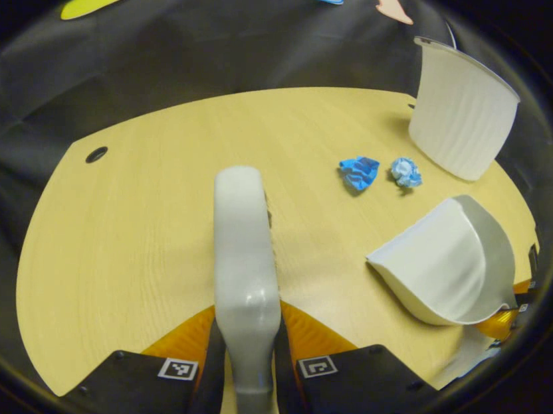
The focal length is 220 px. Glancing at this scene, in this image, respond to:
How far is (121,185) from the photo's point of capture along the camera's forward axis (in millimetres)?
245

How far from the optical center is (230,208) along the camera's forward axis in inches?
5.33

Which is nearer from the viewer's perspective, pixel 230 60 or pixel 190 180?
pixel 190 180

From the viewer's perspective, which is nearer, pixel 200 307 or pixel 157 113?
pixel 200 307

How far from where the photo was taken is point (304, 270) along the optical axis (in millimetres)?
194

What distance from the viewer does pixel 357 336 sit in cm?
15.2

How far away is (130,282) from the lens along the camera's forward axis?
0.539 feet

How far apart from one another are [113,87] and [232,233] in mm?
499

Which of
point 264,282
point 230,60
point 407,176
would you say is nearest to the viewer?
point 264,282

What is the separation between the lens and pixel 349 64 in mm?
461

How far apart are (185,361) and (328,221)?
7.98 inches

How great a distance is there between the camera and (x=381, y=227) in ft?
0.753

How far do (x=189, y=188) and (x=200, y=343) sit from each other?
0.693ft

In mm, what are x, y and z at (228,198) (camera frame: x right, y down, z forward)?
(-32, -6, 140)

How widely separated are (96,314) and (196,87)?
20.72 inches

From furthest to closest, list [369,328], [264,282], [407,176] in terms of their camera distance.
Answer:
[407,176], [369,328], [264,282]

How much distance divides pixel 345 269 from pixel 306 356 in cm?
13.3

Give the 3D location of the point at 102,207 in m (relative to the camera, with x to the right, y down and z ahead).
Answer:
(-0.239, 0.001, 0.218)

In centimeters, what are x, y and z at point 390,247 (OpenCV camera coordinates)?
(13.2, 5.1, 21.2)

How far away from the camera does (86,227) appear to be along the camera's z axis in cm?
19.6

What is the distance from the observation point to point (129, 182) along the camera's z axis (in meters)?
0.249

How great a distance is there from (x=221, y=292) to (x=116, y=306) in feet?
0.480
